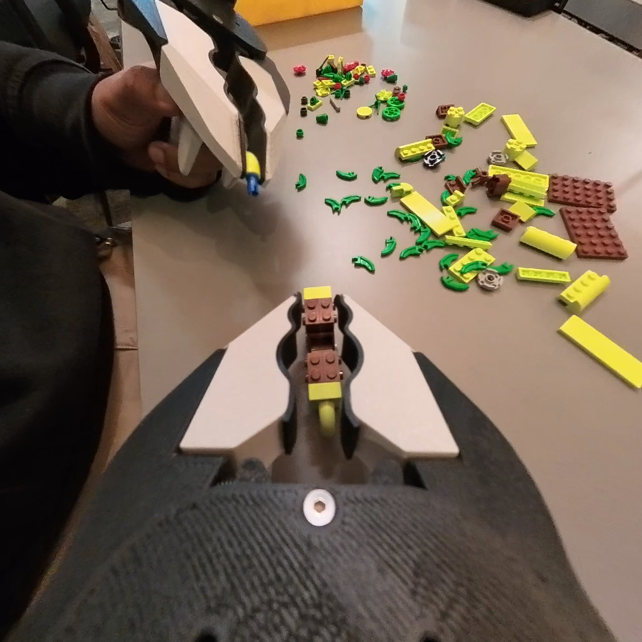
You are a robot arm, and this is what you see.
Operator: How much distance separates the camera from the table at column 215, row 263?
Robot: The table at column 215, row 263 is at a depth of 207 mm.
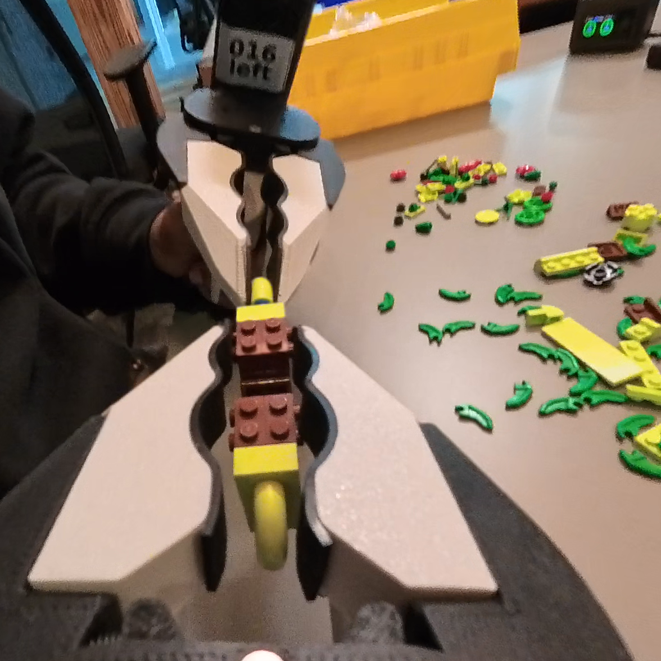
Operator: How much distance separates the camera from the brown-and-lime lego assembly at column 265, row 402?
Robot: The brown-and-lime lego assembly at column 265, row 402 is at a depth of 122 mm.
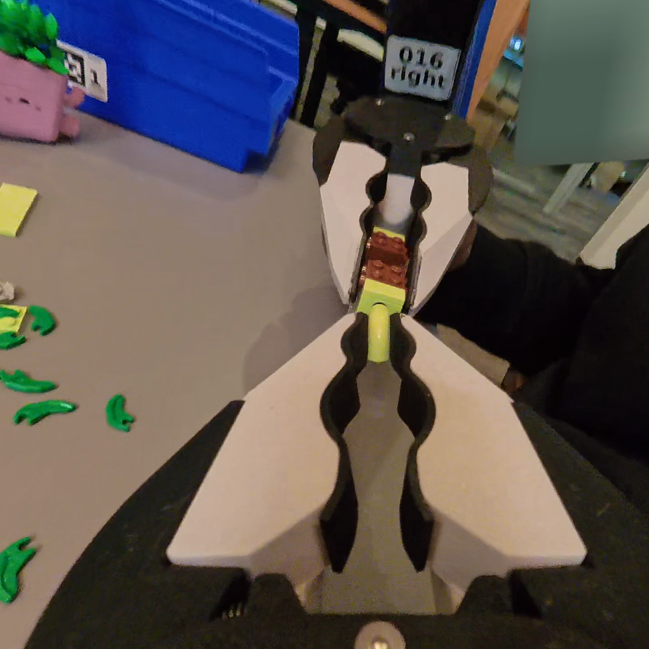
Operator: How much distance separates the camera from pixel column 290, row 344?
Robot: Pixel column 290, row 344 is at a depth of 263 mm.
